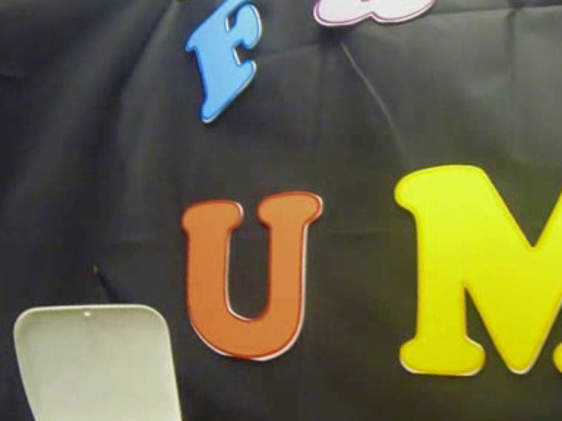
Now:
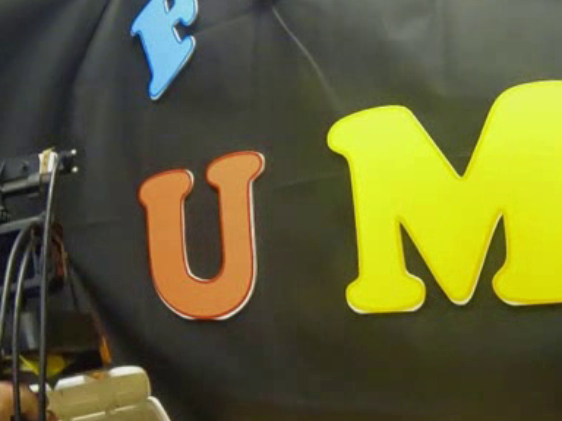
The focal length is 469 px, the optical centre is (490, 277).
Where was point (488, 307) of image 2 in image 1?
[546, 378]
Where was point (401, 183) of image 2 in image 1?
[470, 247]
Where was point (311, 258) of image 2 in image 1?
[364, 310]
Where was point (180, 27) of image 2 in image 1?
[241, 49]
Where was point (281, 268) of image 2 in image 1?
[331, 317]
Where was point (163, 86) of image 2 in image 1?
[217, 110]
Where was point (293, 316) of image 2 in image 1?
[339, 367]
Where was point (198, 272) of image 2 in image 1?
[239, 309]
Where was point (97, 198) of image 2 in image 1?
[136, 216]
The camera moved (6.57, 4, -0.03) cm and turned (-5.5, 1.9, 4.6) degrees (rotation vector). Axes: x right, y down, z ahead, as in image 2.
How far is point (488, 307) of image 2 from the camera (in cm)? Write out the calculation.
Match in image 1: (546, 378)
Lens distortion: too large to triangulate
Depth ≈ 61.9 cm
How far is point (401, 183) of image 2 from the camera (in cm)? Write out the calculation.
Match in image 1: (470, 247)
Lens distortion: too large to triangulate
Depth ≈ 61.2 cm
